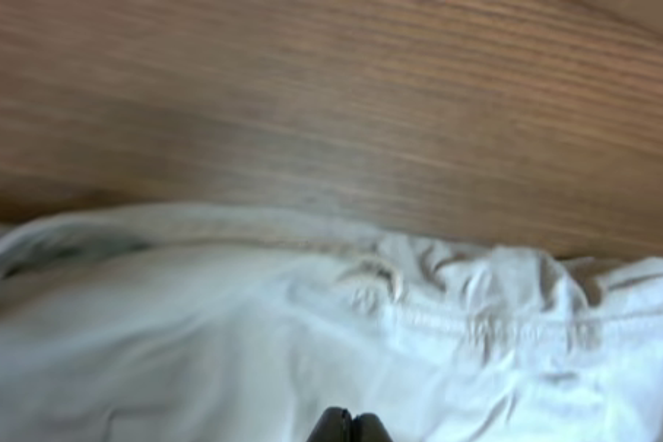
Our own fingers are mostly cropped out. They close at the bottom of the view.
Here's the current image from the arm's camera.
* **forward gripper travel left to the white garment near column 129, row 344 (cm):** 9.8
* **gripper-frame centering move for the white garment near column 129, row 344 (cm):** 9.7 to the left / 4.9 down
